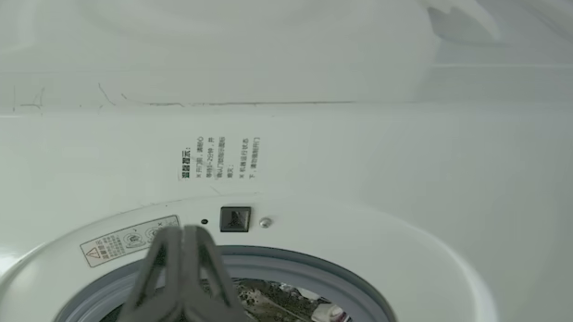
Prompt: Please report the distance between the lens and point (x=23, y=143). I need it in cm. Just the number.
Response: 24.9

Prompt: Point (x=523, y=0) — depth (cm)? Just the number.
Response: 52.7

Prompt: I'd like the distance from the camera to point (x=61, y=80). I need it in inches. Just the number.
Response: 10.8

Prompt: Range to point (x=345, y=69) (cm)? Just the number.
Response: 32.5

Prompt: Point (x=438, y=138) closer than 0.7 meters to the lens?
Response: yes

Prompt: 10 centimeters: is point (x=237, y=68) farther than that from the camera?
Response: yes

